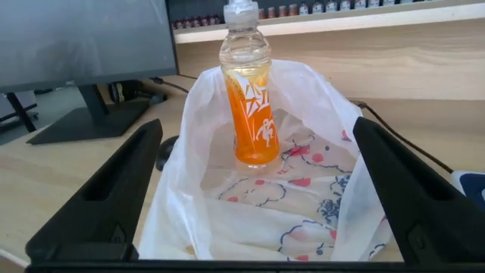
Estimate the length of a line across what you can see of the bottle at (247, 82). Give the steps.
Physical span ~ 5.2 cm
Opposite edges: (226, 85), (267, 81)
Span in pixels = sqrt((267 - 226)**2 + (85 - 81)**2) = 41 px
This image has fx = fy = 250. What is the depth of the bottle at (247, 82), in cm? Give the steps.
Depth = focal length * physical span / span in pixels = 250 * 5.2 / 41 = 31.7 cm
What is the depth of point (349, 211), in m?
0.272
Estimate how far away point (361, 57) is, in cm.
51.4
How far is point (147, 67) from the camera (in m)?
0.537
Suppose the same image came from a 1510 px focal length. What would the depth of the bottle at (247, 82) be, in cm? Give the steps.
Depth = focal length * physical span / span in pixels = 1510 * 5.2 / 41 = 191.5 cm
